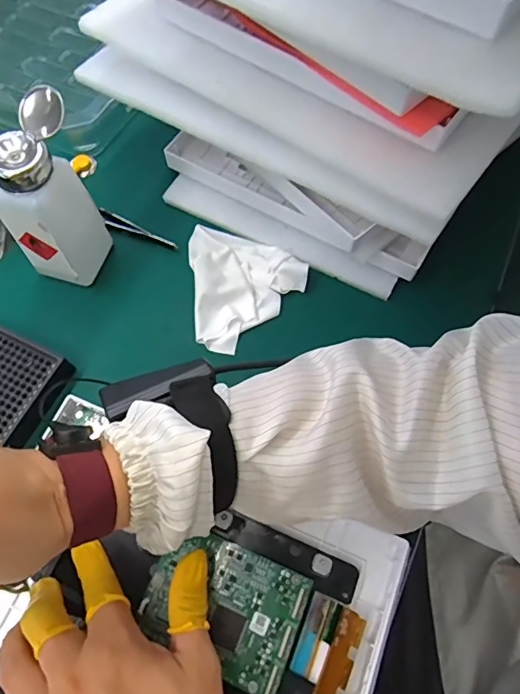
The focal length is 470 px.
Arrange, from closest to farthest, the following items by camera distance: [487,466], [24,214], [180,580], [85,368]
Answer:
[487,466] < [180,580] < [24,214] < [85,368]

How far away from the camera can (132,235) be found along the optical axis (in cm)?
42.7

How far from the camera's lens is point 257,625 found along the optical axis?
0.941 ft

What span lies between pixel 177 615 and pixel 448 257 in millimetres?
437

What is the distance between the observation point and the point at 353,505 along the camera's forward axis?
0.251 metres

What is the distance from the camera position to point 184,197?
1.429 feet

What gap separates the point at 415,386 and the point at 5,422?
28.9cm

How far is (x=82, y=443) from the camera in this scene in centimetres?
22.0

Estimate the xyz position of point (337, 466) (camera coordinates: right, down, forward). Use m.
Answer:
(0.040, 0.062, 0.245)

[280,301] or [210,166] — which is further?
[210,166]

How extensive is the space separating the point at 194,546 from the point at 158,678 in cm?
7.9

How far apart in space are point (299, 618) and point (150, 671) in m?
0.095

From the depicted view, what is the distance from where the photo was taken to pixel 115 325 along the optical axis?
394 mm

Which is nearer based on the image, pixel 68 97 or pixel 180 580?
pixel 180 580

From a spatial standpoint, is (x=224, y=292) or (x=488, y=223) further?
(x=488, y=223)

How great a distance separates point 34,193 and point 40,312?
0.113 metres

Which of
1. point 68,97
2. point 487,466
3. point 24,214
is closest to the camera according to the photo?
point 487,466

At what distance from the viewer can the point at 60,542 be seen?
0.195m

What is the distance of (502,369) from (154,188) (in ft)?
1.116

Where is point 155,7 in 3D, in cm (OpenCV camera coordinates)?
(-8.2, -26.5, 36.7)

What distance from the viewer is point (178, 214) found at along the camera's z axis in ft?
1.433

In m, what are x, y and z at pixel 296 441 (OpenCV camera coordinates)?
(0.019, 0.050, 0.249)

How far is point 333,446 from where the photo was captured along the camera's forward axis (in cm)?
24.3
